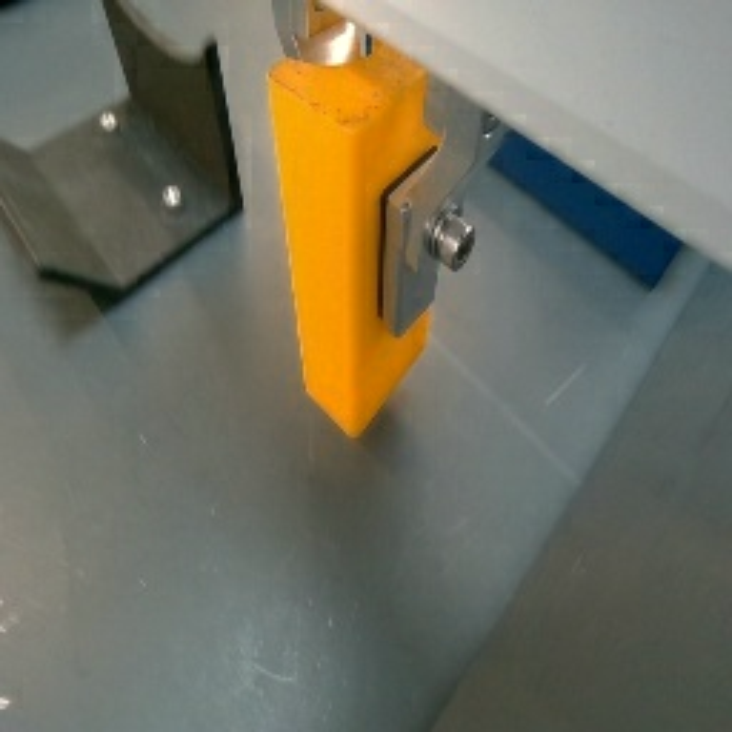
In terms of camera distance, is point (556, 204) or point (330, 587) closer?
point (330, 587)

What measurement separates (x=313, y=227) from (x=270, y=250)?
121 mm

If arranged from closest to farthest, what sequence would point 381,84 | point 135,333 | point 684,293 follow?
point 381,84
point 135,333
point 684,293

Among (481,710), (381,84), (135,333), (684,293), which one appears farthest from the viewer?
(684,293)

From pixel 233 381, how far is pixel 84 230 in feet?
0.376

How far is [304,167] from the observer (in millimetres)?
124

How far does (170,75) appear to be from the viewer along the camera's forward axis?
23.8cm

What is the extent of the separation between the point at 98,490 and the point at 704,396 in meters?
0.251

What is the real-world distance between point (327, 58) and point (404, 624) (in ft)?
0.476

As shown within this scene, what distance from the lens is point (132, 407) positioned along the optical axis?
20.3cm

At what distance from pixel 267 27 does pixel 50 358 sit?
26.2 centimetres

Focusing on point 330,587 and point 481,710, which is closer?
point 481,710

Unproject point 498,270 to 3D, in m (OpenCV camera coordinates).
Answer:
(0.079, -0.040, 0.248)

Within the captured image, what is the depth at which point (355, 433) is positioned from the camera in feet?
0.620

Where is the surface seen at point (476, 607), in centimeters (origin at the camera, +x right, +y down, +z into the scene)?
(4.5, 6.9, 17.0)

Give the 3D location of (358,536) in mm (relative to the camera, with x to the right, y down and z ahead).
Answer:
(1, 52, 181)

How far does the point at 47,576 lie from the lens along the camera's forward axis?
17.0 centimetres

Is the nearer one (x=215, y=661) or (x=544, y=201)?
(x=215, y=661)

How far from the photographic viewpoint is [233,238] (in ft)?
0.830

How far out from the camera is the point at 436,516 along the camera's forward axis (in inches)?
7.28

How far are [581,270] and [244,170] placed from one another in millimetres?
206

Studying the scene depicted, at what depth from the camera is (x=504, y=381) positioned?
0.215 meters

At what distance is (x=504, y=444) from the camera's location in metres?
0.200
